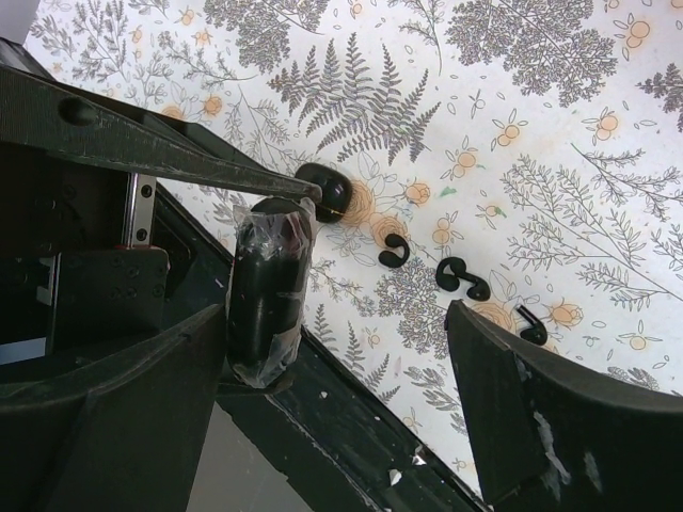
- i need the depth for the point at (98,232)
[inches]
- About 6.8 inches
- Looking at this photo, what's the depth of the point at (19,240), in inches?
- About 5.6 inches
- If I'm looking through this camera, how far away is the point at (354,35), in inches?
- About 13.6 inches
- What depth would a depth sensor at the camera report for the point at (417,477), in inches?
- About 13.8 inches
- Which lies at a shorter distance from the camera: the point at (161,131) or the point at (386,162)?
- The point at (161,131)
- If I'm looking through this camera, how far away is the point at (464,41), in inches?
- About 12.3 inches
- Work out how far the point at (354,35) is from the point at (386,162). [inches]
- About 4.3 inches
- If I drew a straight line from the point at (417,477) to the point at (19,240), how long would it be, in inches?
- About 13.1 inches
